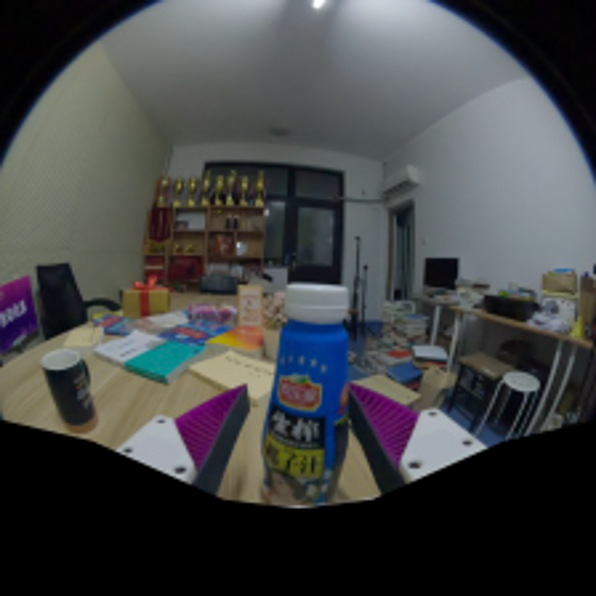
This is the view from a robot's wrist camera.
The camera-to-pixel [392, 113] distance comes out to 205 cm.
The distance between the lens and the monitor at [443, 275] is 227 cm.
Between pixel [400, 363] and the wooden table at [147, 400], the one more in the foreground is the wooden table at [147, 400].
